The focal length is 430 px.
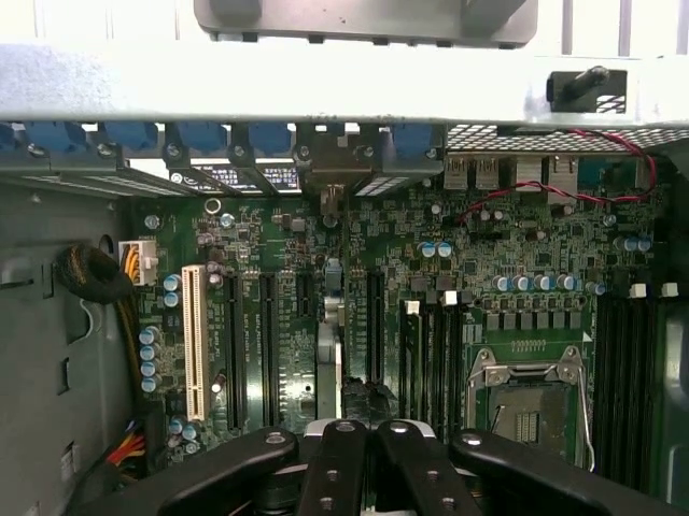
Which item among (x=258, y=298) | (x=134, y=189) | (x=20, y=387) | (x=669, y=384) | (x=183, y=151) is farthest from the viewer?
(x=669, y=384)

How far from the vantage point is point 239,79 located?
9.1 centimetres

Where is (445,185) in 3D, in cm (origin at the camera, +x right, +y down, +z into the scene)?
(5.6, -4.3, 23.2)

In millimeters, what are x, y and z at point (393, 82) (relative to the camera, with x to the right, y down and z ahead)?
(11, -40, 93)

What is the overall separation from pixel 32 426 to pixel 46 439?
0.012 m

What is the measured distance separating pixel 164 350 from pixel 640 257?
0.292 metres

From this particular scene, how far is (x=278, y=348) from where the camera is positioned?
247mm

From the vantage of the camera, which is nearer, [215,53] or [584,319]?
[215,53]

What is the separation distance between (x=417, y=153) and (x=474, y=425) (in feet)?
0.630

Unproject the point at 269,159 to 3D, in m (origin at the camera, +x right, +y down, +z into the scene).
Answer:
(-0.023, -0.032, 0.133)

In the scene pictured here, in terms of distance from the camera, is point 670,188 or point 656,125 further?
point 670,188

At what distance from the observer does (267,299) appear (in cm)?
24.3

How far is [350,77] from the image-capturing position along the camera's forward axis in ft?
0.304

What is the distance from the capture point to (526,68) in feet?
0.315

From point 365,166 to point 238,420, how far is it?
181mm

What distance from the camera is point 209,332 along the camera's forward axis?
0.243m

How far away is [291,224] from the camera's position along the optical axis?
0.796 ft

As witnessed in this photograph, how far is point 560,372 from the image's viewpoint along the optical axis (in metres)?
0.259

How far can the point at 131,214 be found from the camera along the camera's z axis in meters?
0.236

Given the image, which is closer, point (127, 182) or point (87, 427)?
point (127, 182)

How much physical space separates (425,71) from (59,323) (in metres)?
0.178

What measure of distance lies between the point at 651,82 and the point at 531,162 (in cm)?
12.6

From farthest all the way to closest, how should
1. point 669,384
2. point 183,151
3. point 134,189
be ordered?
1. point 669,384
2. point 134,189
3. point 183,151
